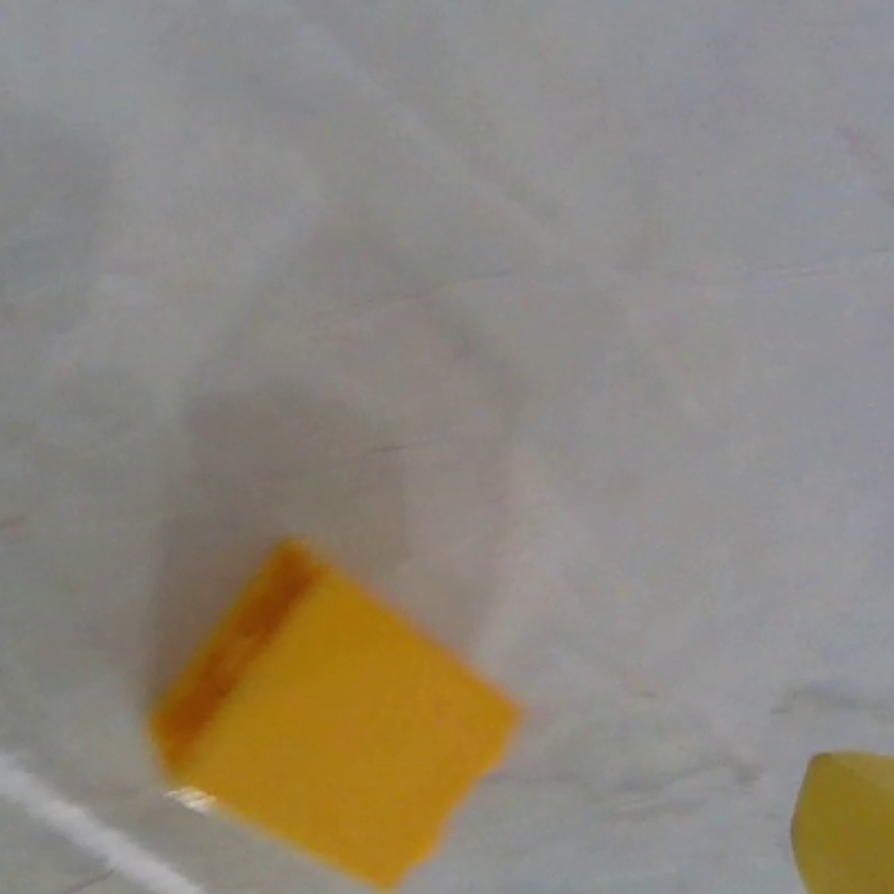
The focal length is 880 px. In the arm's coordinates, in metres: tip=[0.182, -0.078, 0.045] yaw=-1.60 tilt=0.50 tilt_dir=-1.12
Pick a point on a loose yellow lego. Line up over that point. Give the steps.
Loose yellow lego: pixel (334, 716)
Where the gripper would land: (303, 743)
Error right in the image ≈ 0.004 m
Error up in the image ≈ 0.003 m
Image right, in the arm's axes = (cos(yaw), sin(yaw)) = (cos(-1.60), sin(-1.60)) = (-0.029, -1.000)
Image up, in the arm's axes = (-sin(yaw), cos(yaw)) = (1.000, -0.029)
Move = error right × image right + error up × image up = 0.004 × (-0.029, -1.000) + 0.003 × (1.000, -0.029) = (0.003, -0.004) m
New position = tip + move = (0.182, -0.078) + (0.003, -0.004) = (0.185, -0.082) m
Length of the move = √(0.003² + (-0.004)²) = 0.005 m
Lined up to begin with (within 0.02 m)? 0.005 < 0.02, so yes
